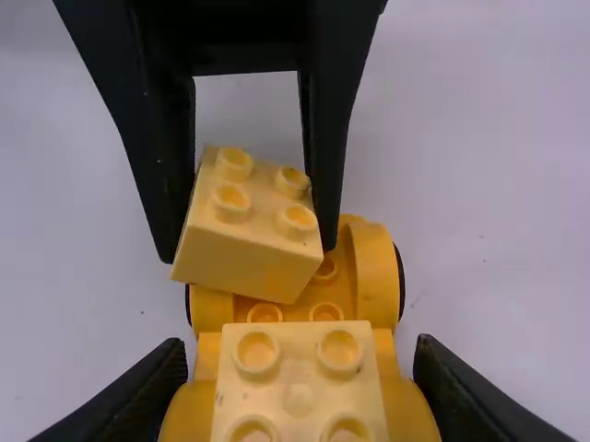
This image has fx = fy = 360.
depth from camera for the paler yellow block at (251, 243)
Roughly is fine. Somewhere near 8 cm.
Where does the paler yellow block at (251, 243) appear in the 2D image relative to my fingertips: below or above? The paler yellow block at (251, 243) appears above the fingertips in the 2D image.
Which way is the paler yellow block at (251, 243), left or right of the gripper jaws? left
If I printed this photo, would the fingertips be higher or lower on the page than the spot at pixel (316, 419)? The fingertips are higher in the photo.
